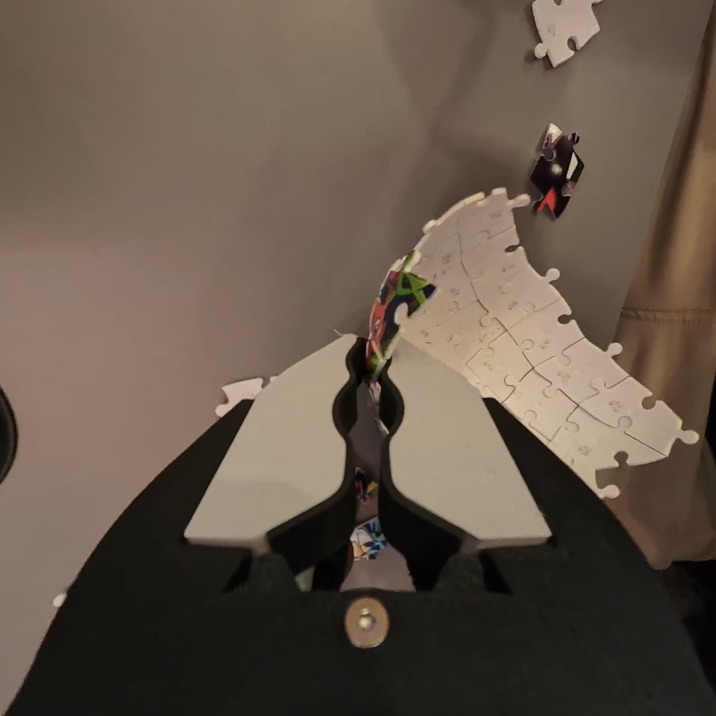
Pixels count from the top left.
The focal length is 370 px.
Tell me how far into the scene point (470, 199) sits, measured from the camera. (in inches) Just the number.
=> 5.2
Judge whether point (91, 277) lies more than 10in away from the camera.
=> no
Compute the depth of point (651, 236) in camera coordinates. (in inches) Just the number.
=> 9.0
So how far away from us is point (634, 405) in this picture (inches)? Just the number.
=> 6.2
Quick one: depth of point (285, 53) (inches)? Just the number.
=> 6.0
